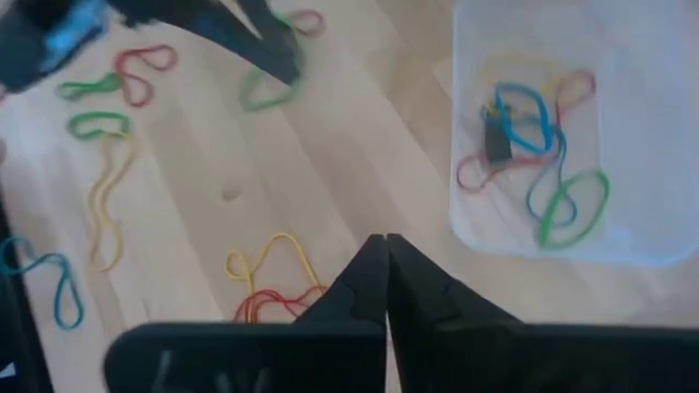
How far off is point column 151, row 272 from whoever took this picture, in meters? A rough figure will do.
Around 0.35 meters.
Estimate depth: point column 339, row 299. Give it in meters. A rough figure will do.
Approximately 0.06 meters.
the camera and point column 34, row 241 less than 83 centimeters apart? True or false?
True.
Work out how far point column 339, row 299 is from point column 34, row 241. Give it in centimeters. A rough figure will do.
Estimated: 46 centimeters.
